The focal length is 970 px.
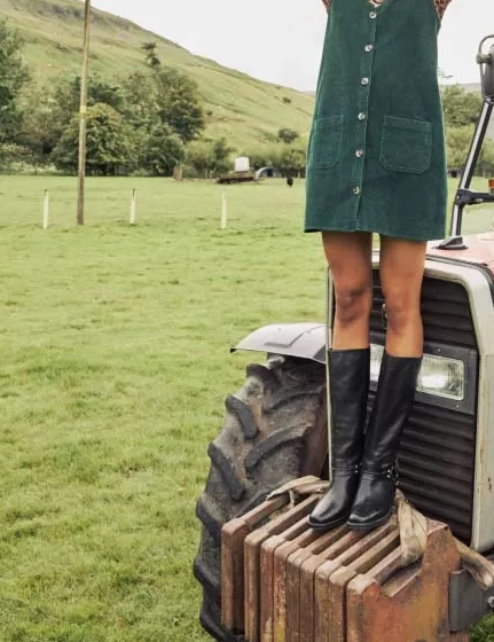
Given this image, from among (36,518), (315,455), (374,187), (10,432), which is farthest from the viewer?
(10,432)

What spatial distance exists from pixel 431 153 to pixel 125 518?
345 cm

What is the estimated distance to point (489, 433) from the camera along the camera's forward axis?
2.85 m

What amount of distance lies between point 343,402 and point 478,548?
57 centimetres

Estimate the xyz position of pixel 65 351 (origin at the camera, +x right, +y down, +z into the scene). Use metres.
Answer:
(-1.79, 0.29, 9.80)

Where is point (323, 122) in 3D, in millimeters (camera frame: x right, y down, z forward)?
(225, -583, 2810)

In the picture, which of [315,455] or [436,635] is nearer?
[436,635]

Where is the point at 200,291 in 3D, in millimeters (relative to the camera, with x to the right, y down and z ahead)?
(-665, -423, 13880)

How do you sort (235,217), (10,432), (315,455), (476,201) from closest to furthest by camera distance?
(315,455) < (476,201) < (10,432) < (235,217)

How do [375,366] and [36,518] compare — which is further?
[36,518]

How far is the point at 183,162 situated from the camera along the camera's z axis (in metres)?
53.3

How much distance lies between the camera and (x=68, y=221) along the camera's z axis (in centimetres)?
2520

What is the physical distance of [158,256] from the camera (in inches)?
714

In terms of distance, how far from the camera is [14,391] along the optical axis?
27.3ft

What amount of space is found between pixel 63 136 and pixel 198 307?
44898 millimetres

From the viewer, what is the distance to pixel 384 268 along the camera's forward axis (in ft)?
9.28

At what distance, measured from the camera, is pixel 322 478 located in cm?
353

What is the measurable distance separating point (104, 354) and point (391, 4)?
23.9 feet

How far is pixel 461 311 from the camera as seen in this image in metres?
2.86

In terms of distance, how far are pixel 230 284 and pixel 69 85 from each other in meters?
52.3

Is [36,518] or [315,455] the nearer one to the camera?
[315,455]

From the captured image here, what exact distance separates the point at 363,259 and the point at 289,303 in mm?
10033

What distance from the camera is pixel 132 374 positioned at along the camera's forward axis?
29.2ft
